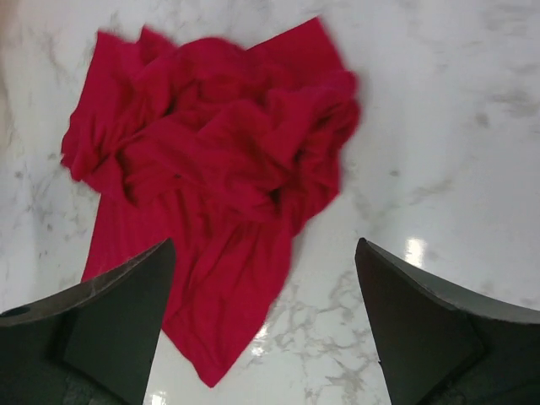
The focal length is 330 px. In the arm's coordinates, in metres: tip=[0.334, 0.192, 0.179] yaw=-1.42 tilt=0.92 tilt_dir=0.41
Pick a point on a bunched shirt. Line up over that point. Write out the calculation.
Bunched shirt: pixel (211, 152)
Spot straight below the gripper: (323, 226)
Gap right in the picture: about -0.090 m
Gap up in the picture: about 0.068 m
Picture right, in the arm's axes = (cos(yaw), sin(yaw)) = (cos(-1.42), sin(-1.42)) = (0.150, -0.989)
Picture up, in the arm's axes = (-sin(yaw), cos(yaw)) = (0.989, 0.150)
Move = gap right * picture right + gap up * picture up = -0.090 * (0.150, -0.989) + 0.068 * (0.989, 0.150) = (0.054, 0.099) m
New position = tip + move = (0.334, 0.192) + (0.054, 0.099) = (0.388, 0.291) m
Length of the move = sqrt(0.054^2 + 0.099^2) = 0.113 m
Lined up before the move (within 0.02 m)? 0.113 >= 0.02, so no
